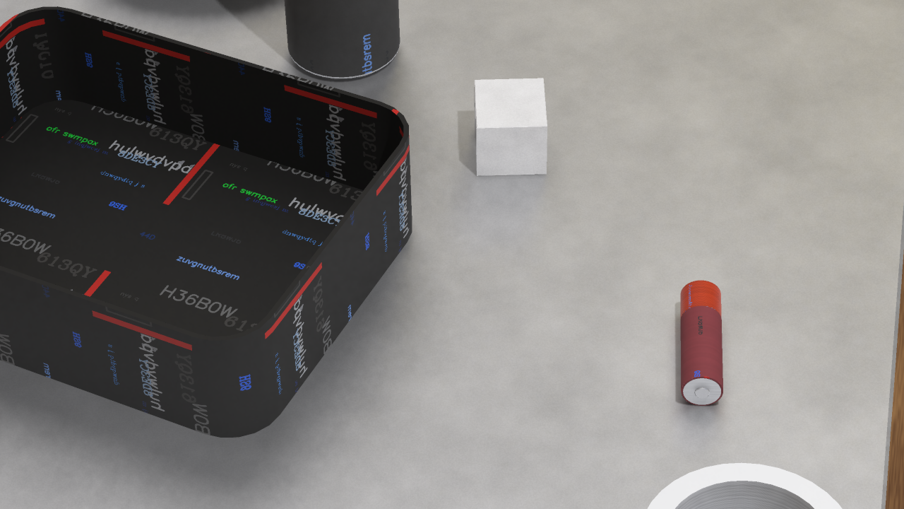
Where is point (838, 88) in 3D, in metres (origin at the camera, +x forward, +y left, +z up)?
(1.391, -0.223, 0.095)

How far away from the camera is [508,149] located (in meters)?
1.326

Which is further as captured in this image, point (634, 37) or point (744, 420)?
point (634, 37)

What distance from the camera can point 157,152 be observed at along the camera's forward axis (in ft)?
4.441

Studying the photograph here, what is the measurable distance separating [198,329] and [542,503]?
211 mm

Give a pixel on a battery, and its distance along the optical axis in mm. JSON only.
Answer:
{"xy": [701, 343], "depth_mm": 1210}

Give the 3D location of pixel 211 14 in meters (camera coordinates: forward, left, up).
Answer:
(1.452, 0.145, 0.144)

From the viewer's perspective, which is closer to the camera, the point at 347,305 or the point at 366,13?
the point at 347,305

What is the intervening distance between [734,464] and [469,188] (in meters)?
0.283

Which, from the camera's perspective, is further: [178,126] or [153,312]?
[178,126]

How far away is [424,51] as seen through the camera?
1422 millimetres

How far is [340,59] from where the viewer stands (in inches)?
54.66

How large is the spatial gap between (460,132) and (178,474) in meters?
0.292

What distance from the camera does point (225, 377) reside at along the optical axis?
1167 millimetres

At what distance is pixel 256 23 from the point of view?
1.445 m

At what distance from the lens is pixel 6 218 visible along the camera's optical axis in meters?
1.314

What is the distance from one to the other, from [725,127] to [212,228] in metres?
0.296

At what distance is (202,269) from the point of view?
1.282 metres
